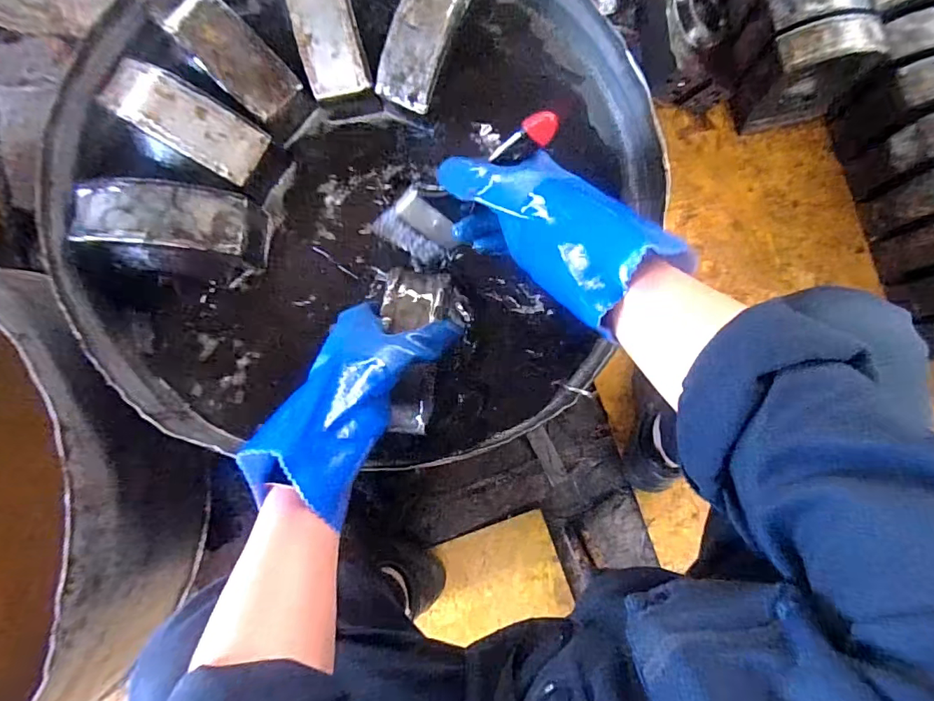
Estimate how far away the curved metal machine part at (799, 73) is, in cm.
80.3
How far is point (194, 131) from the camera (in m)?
0.45
